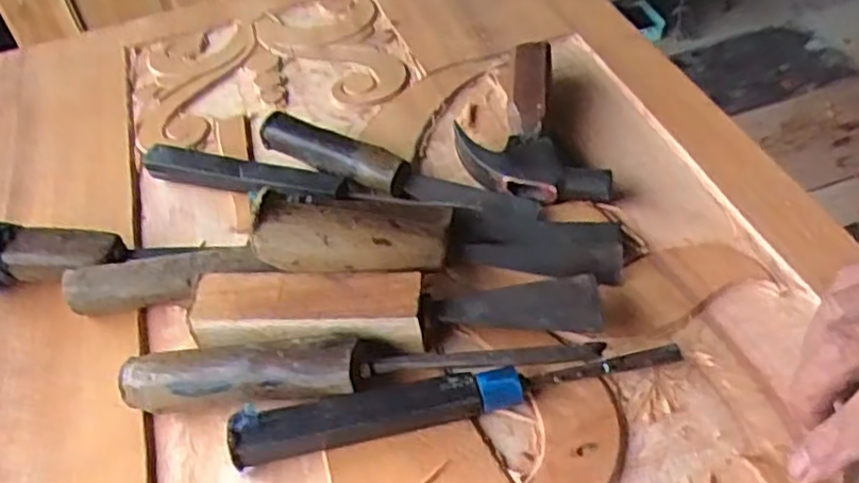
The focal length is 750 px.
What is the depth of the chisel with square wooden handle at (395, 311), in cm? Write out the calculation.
Opposite edges: (187, 314), (603, 314)
True span ≈ 22.7 cm
Span in the image = 603 − 187 = 416 px
Depth = focal length × true span ÷ span in the image = 750 × 22.7 ÷ 416 = 40.9 cm
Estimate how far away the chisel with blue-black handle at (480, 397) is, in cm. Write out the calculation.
Opposite edges: (227, 442), (680, 351)
True span ≈ 23.3 cm
Span in the image = √((680 − 227)² + (442 − 351)²) = 462 px
Depth = focal length × true span ÷ span in the image = 750 × 23.3 ÷ 462 = 37.8 cm
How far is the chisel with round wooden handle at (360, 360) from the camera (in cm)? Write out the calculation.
Opposite edges: (118, 385), (600, 342)
True span ≈ 24.8 cm
Span in the image = √((600 − 118)² + (385 − 342)²) = 484 px
Depth = focal length × true span ÷ span in the image = 750 × 24.8 ÷ 484 = 38.4 cm
